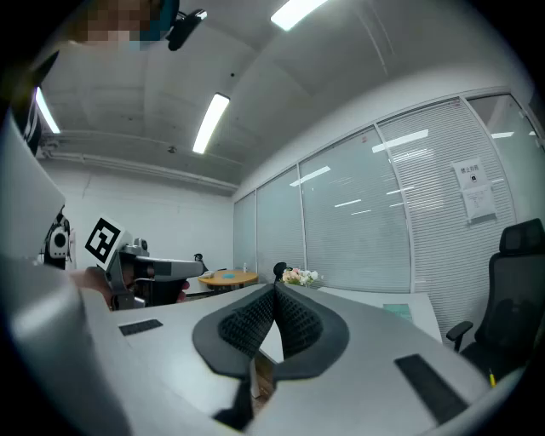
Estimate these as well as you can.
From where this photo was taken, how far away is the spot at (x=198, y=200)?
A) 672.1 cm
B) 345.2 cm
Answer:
B
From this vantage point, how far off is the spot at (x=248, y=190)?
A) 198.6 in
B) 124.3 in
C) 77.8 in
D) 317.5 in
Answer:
B
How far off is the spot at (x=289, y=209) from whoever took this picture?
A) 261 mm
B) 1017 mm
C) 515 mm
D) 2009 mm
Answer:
D
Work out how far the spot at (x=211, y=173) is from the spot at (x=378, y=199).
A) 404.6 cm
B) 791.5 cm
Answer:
A
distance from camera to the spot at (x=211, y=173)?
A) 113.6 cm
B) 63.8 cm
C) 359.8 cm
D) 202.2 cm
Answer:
C
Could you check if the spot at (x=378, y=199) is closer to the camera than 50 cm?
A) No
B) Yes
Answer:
A
